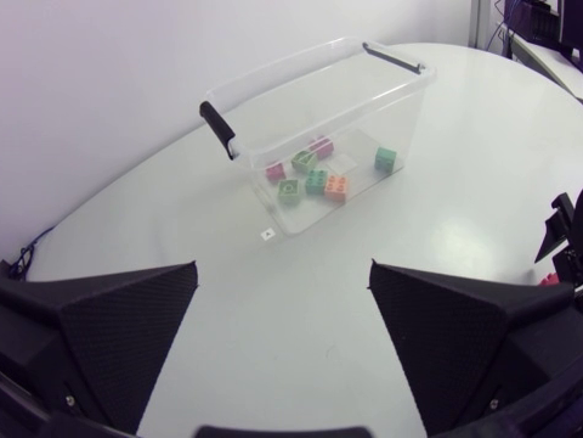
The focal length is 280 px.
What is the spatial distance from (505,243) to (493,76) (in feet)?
1.902

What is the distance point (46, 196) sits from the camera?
0.475 metres

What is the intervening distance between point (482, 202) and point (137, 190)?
25.73 inches

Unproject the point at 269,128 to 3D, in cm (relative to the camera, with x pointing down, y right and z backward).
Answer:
(-14.3, -3.5, -41.9)

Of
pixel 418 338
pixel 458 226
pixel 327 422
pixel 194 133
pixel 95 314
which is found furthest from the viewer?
pixel 194 133

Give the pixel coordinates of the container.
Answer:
(224, 122)

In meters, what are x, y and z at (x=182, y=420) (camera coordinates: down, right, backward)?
(0.256, -0.132, -0.258)

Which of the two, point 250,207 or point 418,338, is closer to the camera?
point 418,338

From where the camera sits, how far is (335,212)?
0.404 metres

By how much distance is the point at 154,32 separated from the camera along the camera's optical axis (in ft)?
1.362

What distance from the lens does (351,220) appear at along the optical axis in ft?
1.278

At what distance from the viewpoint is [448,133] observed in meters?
0.455

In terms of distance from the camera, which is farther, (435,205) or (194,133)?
(194,133)

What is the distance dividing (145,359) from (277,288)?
0.290 m

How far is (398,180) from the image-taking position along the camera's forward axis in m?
0.415

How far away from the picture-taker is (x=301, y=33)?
23.66 inches

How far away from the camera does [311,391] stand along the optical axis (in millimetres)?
267

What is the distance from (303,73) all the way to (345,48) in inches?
3.61
